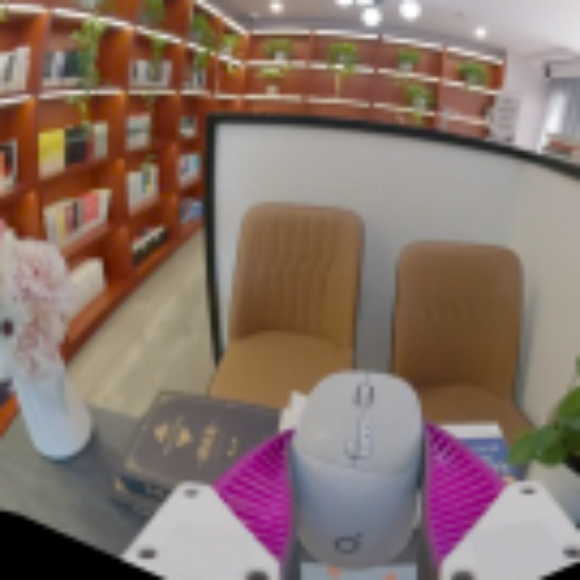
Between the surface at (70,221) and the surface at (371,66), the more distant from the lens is the surface at (371,66).
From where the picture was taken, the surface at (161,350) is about 2.01 meters away.
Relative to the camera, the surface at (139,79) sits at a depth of 2.19 meters.
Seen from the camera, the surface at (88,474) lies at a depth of 0.44 meters.
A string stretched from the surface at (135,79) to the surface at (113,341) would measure 1.73 meters.
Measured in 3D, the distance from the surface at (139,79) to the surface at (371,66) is 2.75 meters.
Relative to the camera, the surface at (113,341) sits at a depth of 2.03 meters.
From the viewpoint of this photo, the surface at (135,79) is 2.14 meters away.
